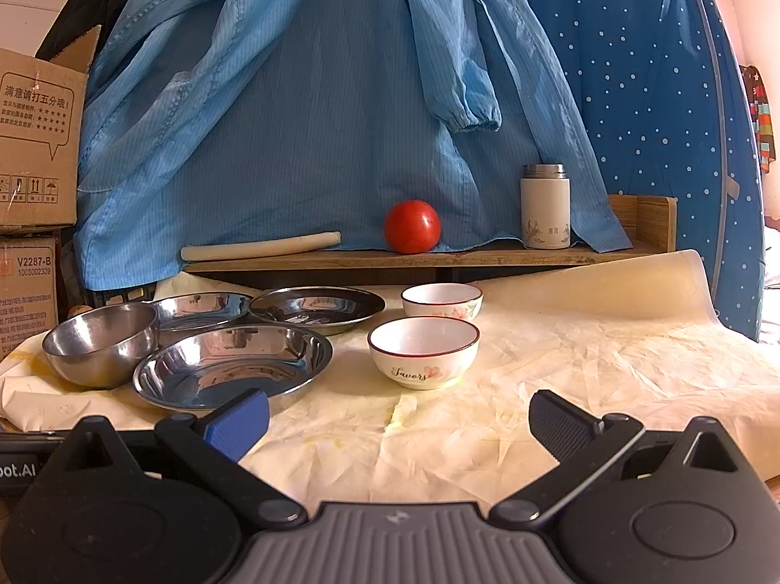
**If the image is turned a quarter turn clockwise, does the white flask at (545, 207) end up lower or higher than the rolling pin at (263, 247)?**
Lower

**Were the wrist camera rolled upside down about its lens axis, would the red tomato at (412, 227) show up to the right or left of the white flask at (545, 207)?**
Right

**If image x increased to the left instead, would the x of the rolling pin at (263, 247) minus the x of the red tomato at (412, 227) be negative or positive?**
Positive

